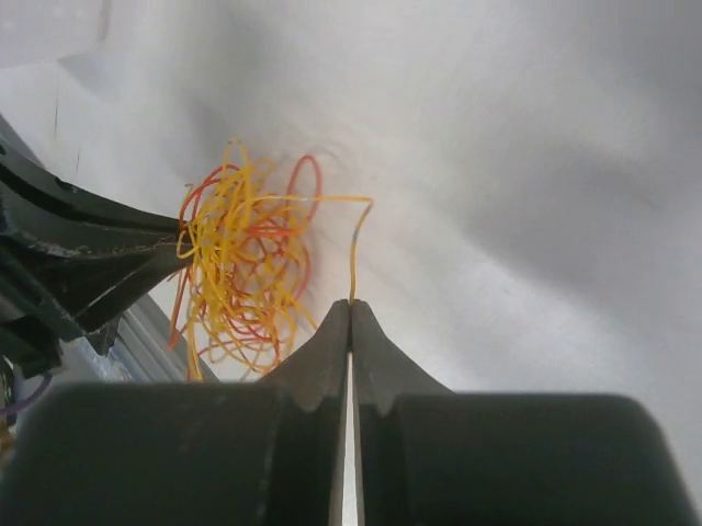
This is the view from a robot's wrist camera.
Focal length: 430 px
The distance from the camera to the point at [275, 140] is 23.5 centimetres.
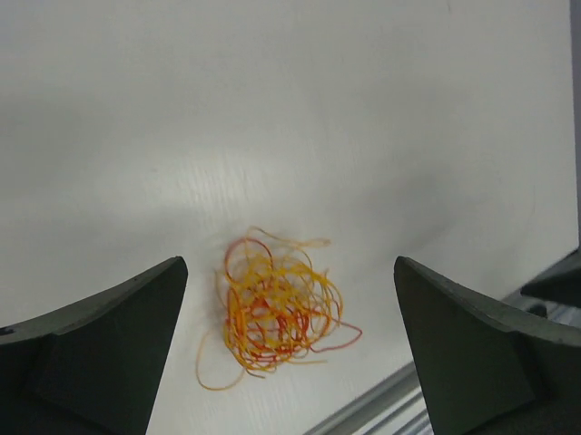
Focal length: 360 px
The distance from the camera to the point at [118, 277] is 27.5 centimetres.
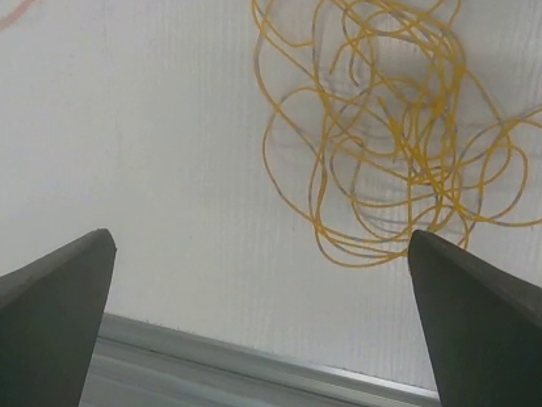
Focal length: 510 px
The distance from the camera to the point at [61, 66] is 33.5 centimetres.
